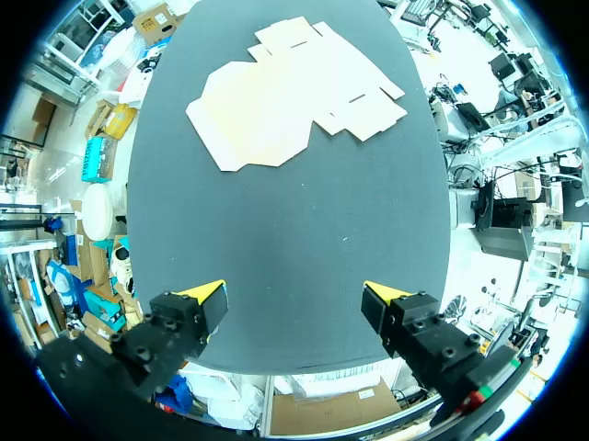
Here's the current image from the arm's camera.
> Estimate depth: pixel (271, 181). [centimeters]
27.4 cm.
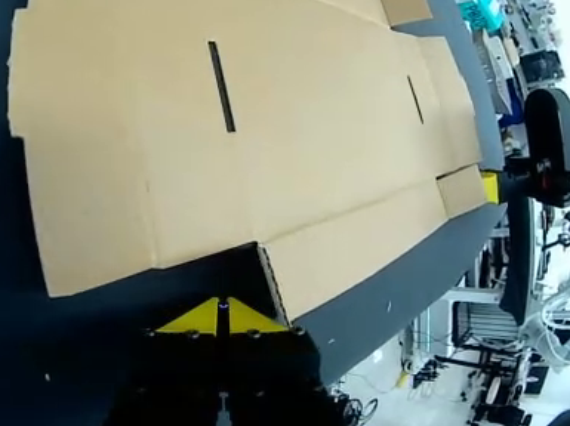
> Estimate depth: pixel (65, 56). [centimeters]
7.1 cm.
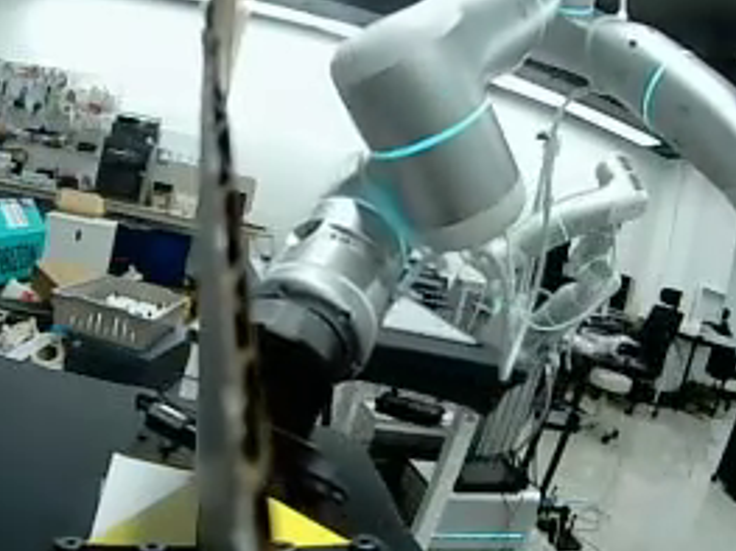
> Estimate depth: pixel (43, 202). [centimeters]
391.2 cm.
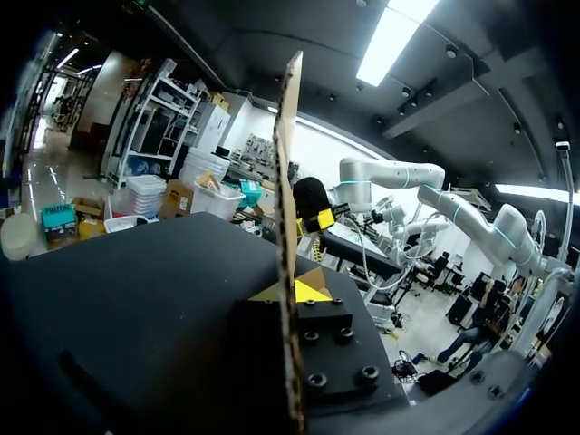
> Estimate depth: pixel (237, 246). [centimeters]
57.5 cm.
